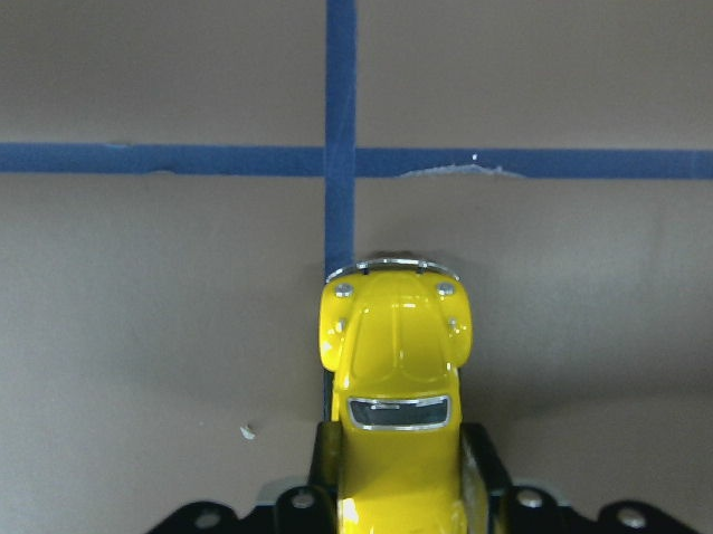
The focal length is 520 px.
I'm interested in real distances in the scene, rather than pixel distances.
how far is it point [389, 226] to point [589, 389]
~91 mm.
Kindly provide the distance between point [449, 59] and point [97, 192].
~126 mm.
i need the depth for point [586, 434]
~183 mm.
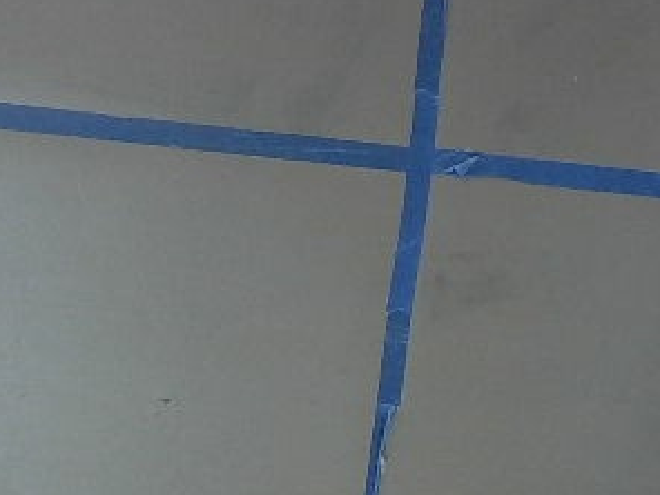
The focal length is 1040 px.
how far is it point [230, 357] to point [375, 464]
~77 mm.
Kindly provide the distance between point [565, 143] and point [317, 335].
~127 mm.
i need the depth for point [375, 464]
~438 mm.
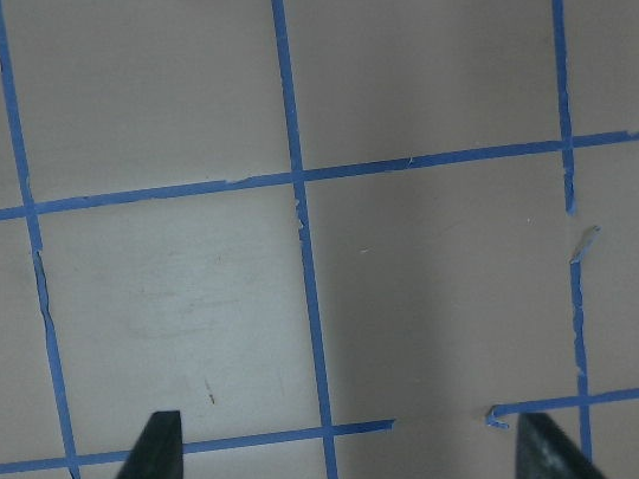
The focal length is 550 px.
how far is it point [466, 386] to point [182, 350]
~264 mm.
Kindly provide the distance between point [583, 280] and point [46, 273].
~487 mm.
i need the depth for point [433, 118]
~485 mm.
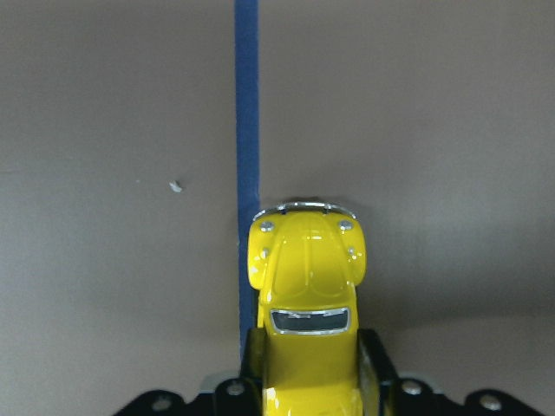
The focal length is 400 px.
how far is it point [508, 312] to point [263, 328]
~115 mm.
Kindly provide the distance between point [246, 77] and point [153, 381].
~144 mm.
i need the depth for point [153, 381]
~186 mm.
